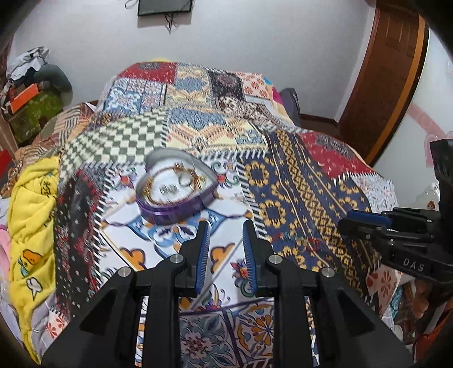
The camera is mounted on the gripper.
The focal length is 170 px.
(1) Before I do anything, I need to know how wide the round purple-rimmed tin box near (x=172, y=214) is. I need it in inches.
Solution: Best guess: 3.6 in.
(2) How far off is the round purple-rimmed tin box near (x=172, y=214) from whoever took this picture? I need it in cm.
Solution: 18.2 cm or so.
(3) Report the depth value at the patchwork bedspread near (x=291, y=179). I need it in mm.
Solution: It's about 280 mm away.
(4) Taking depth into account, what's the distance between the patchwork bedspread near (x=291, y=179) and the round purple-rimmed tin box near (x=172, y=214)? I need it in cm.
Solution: About 19.9 cm, straight-line.
